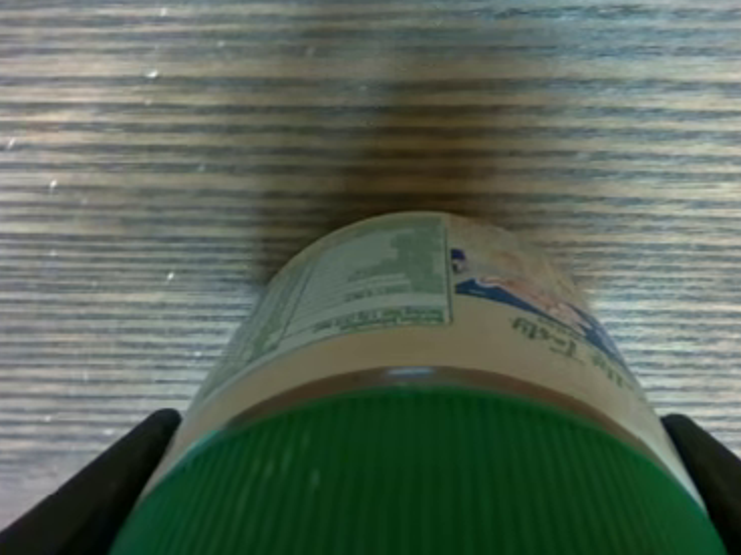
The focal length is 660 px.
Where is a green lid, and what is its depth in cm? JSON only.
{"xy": [393, 477], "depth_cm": 5.2}
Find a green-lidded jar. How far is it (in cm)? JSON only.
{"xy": [419, 435], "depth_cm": 5.5}
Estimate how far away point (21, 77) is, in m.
0.114
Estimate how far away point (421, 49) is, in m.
0.113
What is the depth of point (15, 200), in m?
0.119
